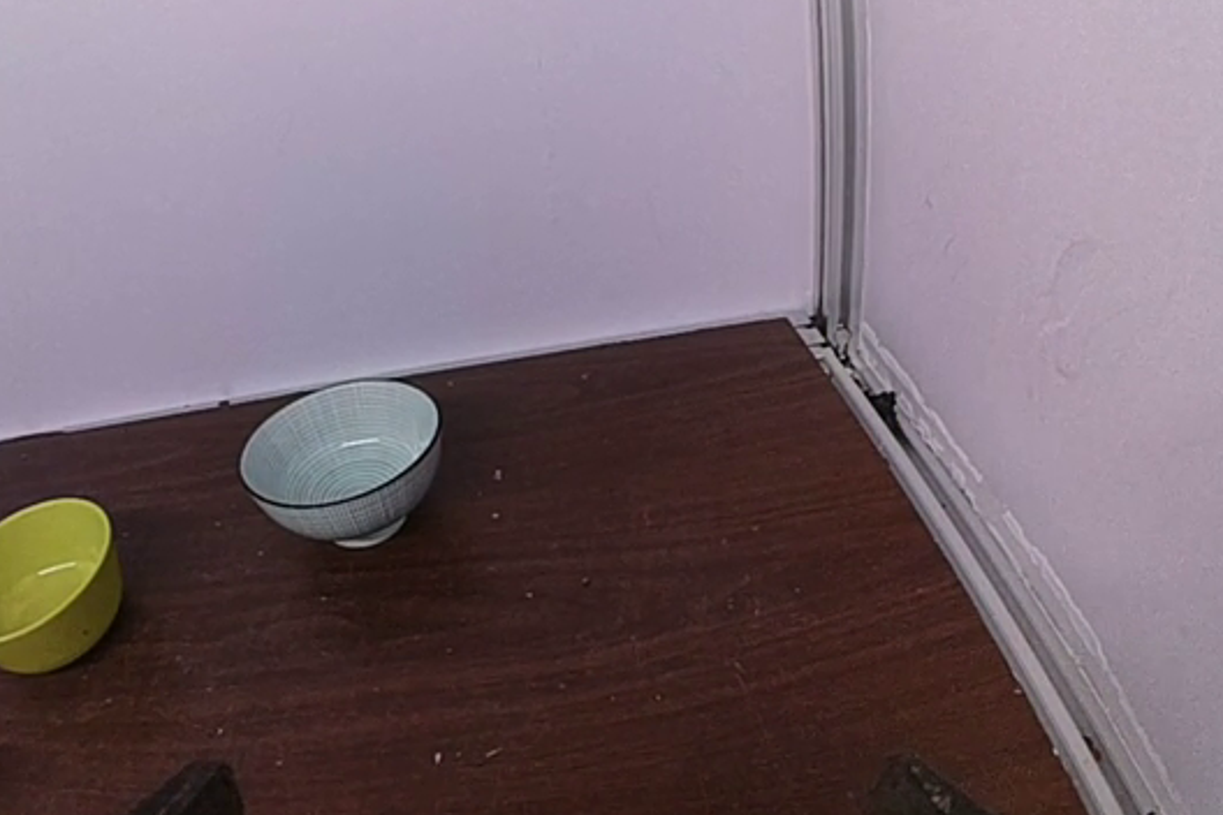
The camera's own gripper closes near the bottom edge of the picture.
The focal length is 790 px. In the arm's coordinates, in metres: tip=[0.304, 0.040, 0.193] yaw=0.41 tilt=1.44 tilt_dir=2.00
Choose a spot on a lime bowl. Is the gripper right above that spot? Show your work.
Lime bowl: pixel (33, 591)
Spot straight below the gripper: below the image
Offset right in the image ~ -0.331 m
Offset up in the image ~ 0.221 m
Image right, in the arm's axes = (cos(yaw), sin(yaw)) = (cos(0.41), sin(0.41)) = (0.917, 0.399)
Image up, in the arm's axes = (-sin(yaw), cos(yaw)) = (-0.399, 0.917)
Move = offset right * image right + offset up * image up = -0.331 * (0.917, 0.399) + 0.221 * (-0.399, 0.917) = (-0.392, 0.071) m
Goal = tip + move = (0.304, 0.040) + (-0.392, 0.071) = (-0.088, 0.111) m
Distance to move = sqrt((-0.392)**2 + 0.071**2) = 0.398 m
Lined up (within 0.02 m)? 0.398 >= 0.02, so no
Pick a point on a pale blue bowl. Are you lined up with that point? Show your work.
Pale blue bowl: pixel (337, 466)
Spot straight below the gripper: below the image
Offset right in the image ~ -0.143 m
Offset up in the image ~ 0.305 m
Image right, in the arm's axes = (cos(yaw), sin(yaw)) = (cos(0.41), sin(0.41)) = (0.917, 0.399)
Image up, in the arm's axes = (-sin(yaw), cos(yaw)) = (-0.399, 0.917)
Move = offset right * image right + offset up * image up = -0.143 * (0.917, 0.399) + 0.305 * (-0.399, 0.917) = (-0.253, 0.223) m
Goal = tip + move = (0.304, 0.040) + (-0.253, 0.223) = (0.051, 0.263) m
Distance to move = sqrt((-0.253)**2 + 0.223**2) = 0.337 m
Lined up (within 0.02 m)? 0.337 >= 0.02, so no
